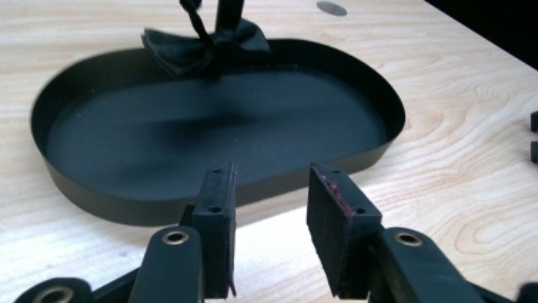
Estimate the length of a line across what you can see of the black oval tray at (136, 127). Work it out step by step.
Real span: about 29.9 cm
Edges: (45, 161), (382, 77)
Apparent span = sqrt((382 - 45)^2 + (161 - 77)^2) = 347 px
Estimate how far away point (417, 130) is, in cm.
31.0
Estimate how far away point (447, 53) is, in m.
0.449
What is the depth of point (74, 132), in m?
0.225
